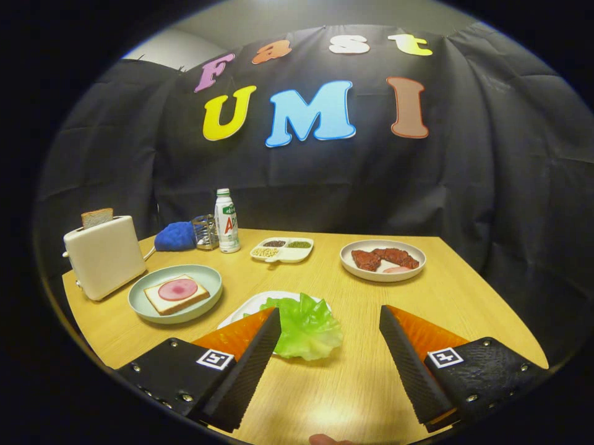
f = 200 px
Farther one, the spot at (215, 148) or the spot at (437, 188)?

The spot at (215, 148) is more distant.

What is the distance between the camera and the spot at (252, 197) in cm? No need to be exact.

70 cm.

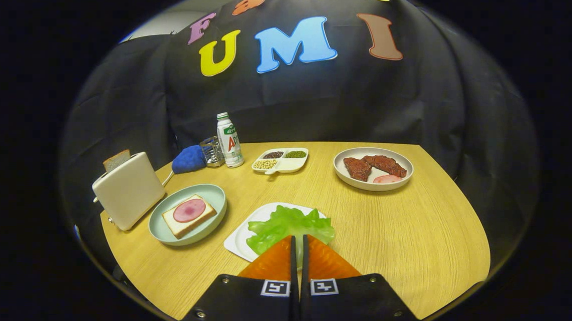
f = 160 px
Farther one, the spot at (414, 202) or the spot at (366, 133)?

The spot at (366, 133) is more distant.

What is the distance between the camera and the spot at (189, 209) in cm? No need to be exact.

30 cm.

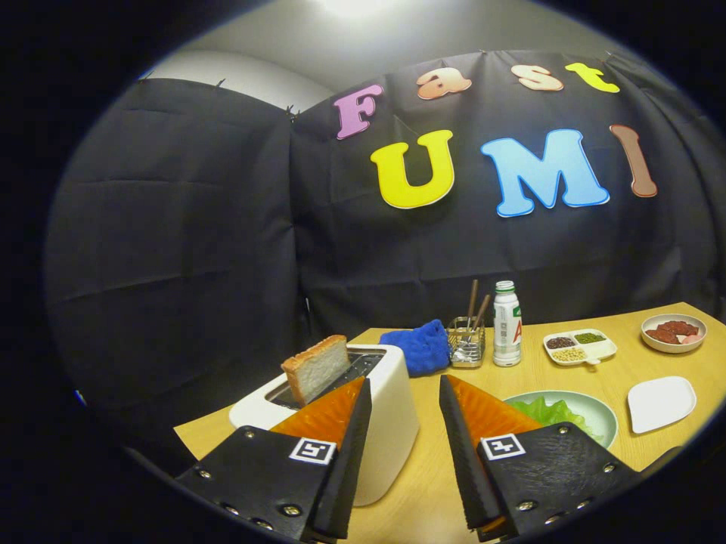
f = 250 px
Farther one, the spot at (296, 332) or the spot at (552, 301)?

The spot at (296, 332) is more distant.

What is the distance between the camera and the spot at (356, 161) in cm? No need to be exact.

88 cm.

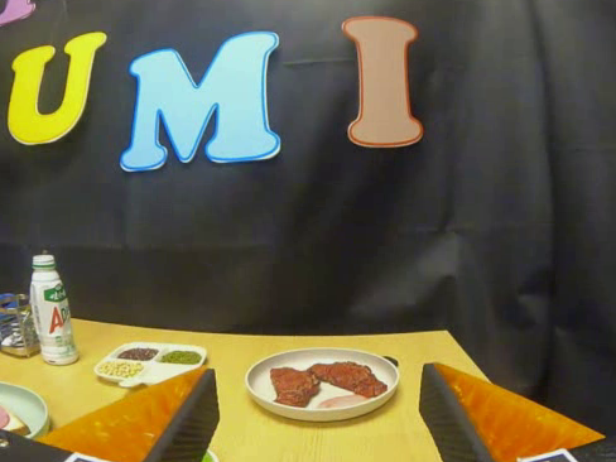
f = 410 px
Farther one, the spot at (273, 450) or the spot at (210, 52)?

The spot at (210, 52) is more distant.

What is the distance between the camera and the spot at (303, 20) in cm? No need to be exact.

54 cm.

